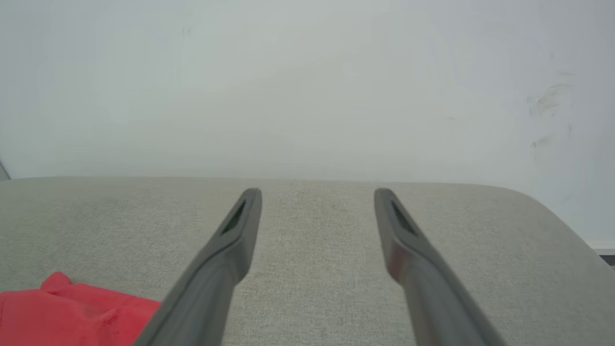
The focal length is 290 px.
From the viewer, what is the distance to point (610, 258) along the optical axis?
0.69 metres

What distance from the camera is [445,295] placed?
67mm

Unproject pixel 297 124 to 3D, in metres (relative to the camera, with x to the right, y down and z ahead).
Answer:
(-0.021, -0.106, 0.633)

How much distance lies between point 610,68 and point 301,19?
0.60m

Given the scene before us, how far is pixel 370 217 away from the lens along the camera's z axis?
398 mm

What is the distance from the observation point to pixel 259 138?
2.158 feet

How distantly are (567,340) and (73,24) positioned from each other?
3.059ft

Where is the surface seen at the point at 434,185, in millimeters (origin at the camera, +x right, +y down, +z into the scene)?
(225, 21, 498)

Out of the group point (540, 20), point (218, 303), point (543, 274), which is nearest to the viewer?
point (218, 303)

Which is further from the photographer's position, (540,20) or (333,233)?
(540,20)

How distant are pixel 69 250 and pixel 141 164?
1.347 feet

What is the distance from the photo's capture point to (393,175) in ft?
2.17

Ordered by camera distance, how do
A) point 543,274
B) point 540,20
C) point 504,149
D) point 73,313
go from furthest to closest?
1. point 504,149
2. point 540,20
3. point 543,274
4. point 73,313

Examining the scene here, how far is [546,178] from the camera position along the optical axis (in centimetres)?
62.4

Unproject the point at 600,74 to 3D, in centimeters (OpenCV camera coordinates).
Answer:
(56.7, -19.2, 51.8)

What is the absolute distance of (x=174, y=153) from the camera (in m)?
0.70

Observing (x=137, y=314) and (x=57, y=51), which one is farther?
(x=57, y=51)

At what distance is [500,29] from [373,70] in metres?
0.24

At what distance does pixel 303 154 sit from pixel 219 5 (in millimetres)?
337

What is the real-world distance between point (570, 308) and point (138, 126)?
82.2cm

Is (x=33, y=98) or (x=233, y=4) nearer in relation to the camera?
(x=233, y=4)

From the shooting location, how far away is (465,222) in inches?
15.12

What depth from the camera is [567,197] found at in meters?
0.64
